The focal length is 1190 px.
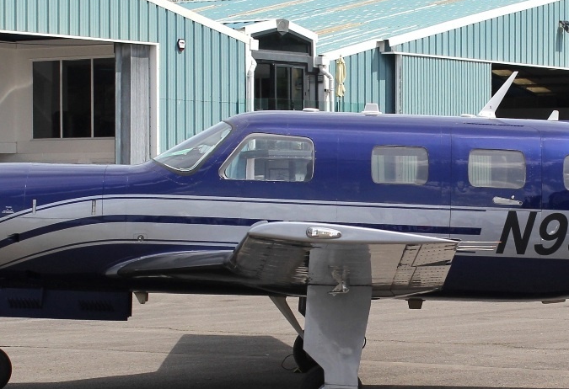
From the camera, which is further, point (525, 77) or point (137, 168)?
point (525, 77)

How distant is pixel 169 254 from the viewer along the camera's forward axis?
34.3ft

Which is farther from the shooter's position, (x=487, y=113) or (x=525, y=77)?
(x=525, y=77)

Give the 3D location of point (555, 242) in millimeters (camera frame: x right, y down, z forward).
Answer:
(2454, 437, 10614)

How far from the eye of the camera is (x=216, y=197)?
34.7ft

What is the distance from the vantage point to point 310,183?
10.5 metres

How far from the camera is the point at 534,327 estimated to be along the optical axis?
15959mm

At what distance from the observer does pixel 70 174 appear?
35.7ft

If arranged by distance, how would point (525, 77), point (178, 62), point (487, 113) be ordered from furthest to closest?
point (525, 77) > point (178, 62) > point (487, 113)

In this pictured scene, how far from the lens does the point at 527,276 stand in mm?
10711

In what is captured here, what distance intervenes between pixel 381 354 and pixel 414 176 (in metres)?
3.48

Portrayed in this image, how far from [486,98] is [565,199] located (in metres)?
29.6

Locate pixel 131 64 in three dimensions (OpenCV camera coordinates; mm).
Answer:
(-4123, -3549, 33437)

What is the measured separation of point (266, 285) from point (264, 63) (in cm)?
2611

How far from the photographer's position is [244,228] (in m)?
10.5

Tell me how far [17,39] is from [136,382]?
89.4ft

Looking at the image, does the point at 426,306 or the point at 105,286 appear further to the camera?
the point at 426,306

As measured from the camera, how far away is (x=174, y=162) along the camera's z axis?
10794mm

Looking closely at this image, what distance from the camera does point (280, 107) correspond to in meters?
34.9

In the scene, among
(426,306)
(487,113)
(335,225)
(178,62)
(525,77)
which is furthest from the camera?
(525,77)

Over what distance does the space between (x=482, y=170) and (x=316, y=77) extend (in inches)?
981

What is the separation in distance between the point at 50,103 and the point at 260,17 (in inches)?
407

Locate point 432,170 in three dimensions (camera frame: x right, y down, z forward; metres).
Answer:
(1.31, -0.22, 10.56)
